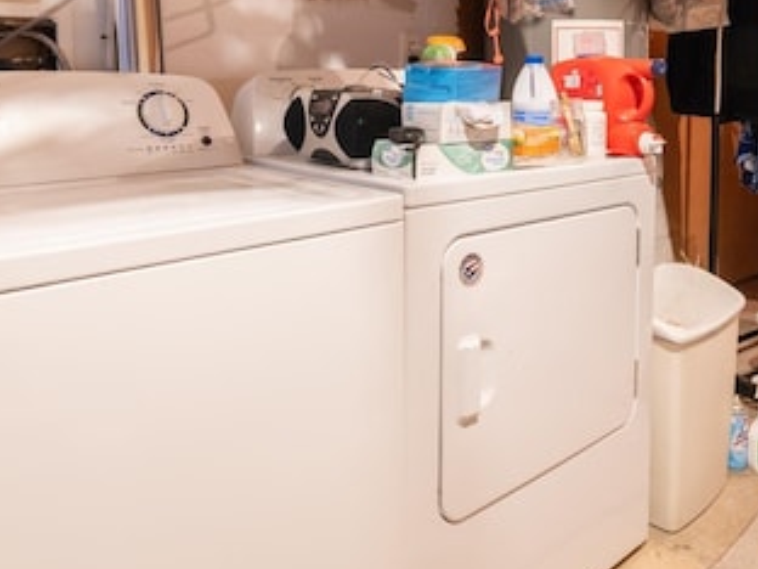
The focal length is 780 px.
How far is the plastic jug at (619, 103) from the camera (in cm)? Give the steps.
Opposite edges: (550, 70), (661, 70)
Physical size ≈ 24.0 cm
Size in pixels = 661 − 550 = 111 px
Distance from the camera = focal length × physical size ÷ size in pixels = 780 × 24.0 ÷ 111 = 168.6 cm
